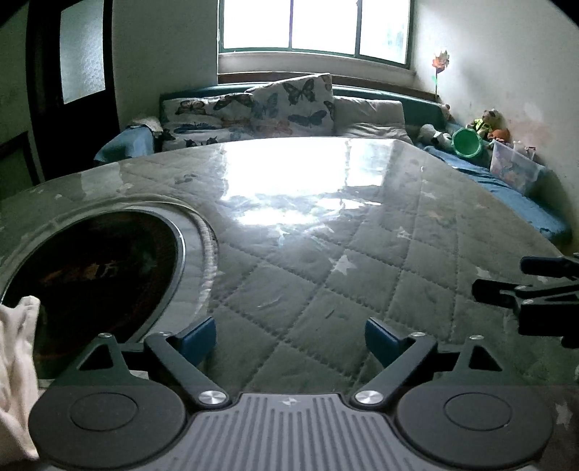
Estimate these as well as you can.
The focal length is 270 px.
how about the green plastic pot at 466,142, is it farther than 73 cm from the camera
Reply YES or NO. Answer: YES
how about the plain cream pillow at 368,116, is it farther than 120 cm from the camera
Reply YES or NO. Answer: YES
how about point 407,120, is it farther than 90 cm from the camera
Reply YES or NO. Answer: YES
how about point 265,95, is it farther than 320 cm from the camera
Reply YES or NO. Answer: NO
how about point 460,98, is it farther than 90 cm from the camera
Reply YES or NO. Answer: YES
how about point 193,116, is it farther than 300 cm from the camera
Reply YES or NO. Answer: NO
